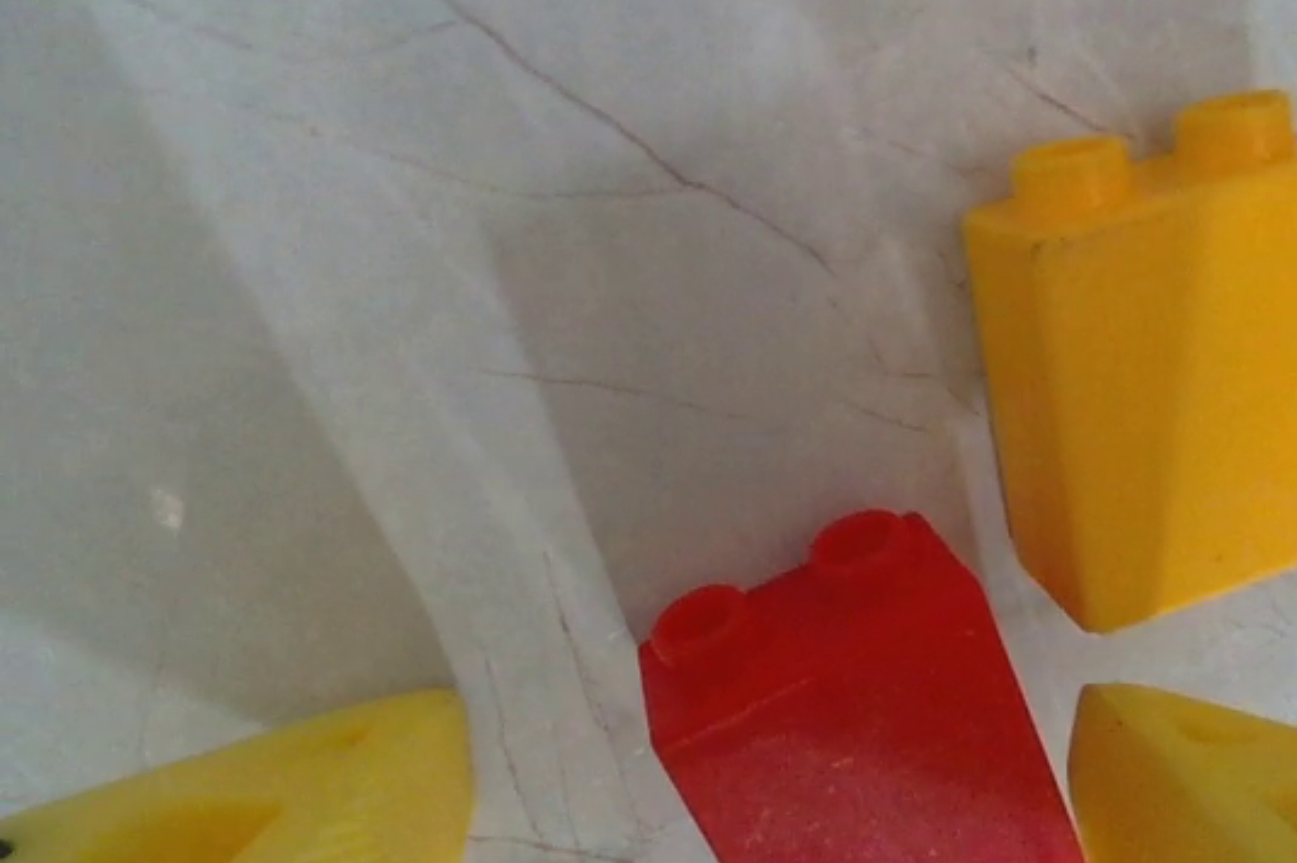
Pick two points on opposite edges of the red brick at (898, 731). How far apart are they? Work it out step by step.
Actual size ≈ 3.1 cm
Edge pixels: (701, 831), (1013, 674)
Size in the image = sqrt((1013 - 701)^2 + (831 - 674)^2) = 349 px
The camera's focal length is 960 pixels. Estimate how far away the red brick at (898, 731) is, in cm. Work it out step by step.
Distance = focal length * actual size / size in the image = 960 * 3.1 / 349 = 8.5 cm
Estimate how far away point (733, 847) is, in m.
0.084
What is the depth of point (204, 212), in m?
0.075
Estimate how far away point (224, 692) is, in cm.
8.6
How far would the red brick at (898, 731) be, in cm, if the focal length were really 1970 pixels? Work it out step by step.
Distance = focal length * actual size / size in the image = 1970 * 3.1 / 349 = 17.5 cm
